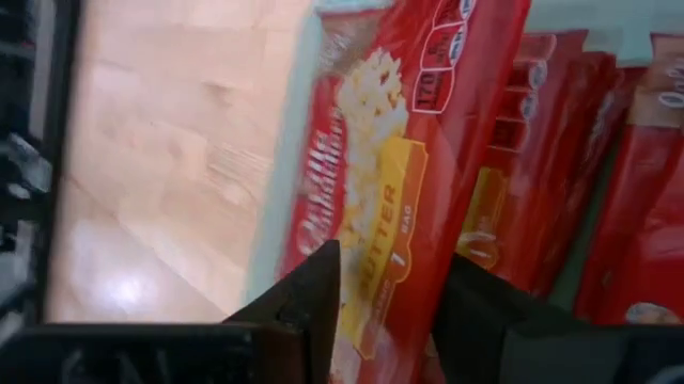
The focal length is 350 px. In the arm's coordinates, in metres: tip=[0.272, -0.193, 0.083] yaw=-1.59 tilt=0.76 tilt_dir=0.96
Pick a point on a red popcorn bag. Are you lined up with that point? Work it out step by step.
Red popcorn bag: pixel (395, 172)
Where the gripper would land if it went straight down: (376, 253)
Offset right in the image ≈ 0.014 m
Offset up in the image ≈ 0.023 m
Image right, in the arm's axes = (cos(yaw), sin(yaw)) = (cos(-1.59), sin(-1.59)) = (-0.019, -1.000)
Image up, in the arm's axes = (-sin(yaw), cos(yaw)) = (1.000, -0.019)
Move = offset right × image right + offset up × image up = 0.014 × (-0.019, -1.000) + 0.023 × (1.000, -0.019) = (0.023, -0.014) m
Goal = tip + move = (0.272, -0.193) + (0.023, -0.014) = (0.295, -0.207) m
Length of the move = √(0.023² + (-0.014)²) = 0.027 m
Lined up (within 0.02 m)? 0.027 ≥ 0.02, so no
